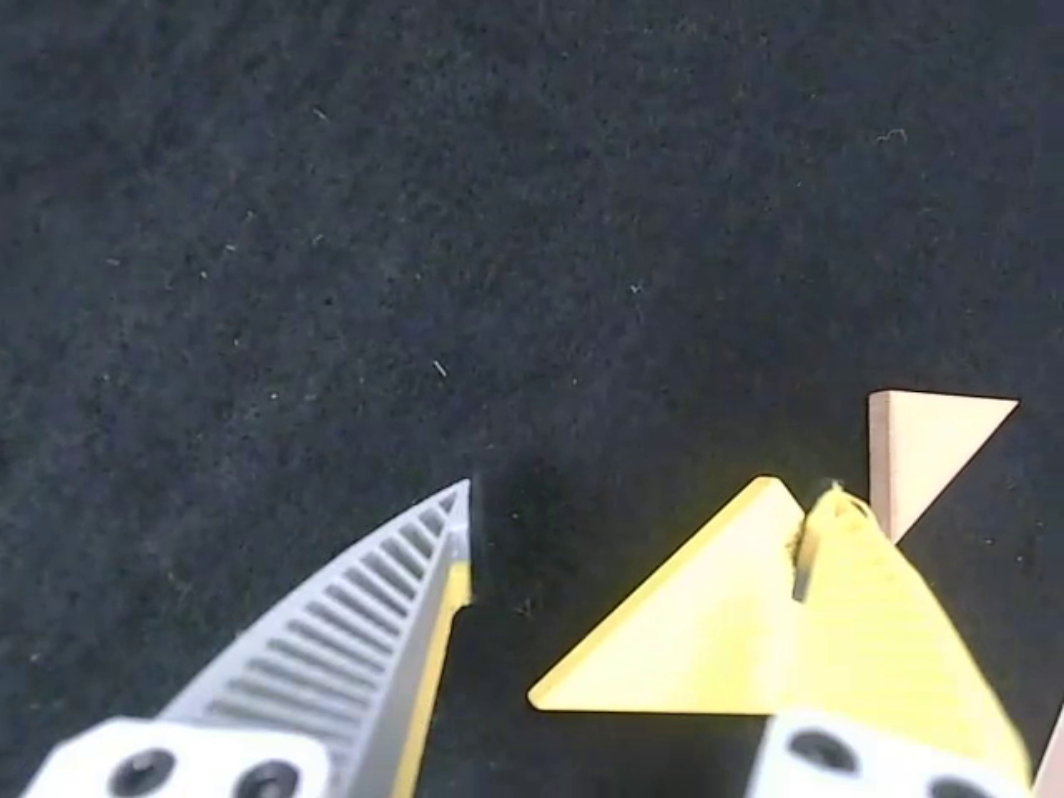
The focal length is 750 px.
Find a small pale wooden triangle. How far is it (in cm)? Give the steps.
Location: (925, 436)
Edge pixels: (870, 396), (957, 473)
Apparent span = √((957 - 870)² + (473 - 396)²) = 116 px
Physical span ≈ 2.7 cm
Distance from the camera = focal length × physical span / apparent span = 750 × 2.7 / 116 = 17.5 cm
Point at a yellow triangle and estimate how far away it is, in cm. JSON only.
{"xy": [700, 640], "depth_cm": 15.4}
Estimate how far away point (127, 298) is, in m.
0.139
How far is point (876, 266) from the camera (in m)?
0.176
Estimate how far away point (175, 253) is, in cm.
14.2
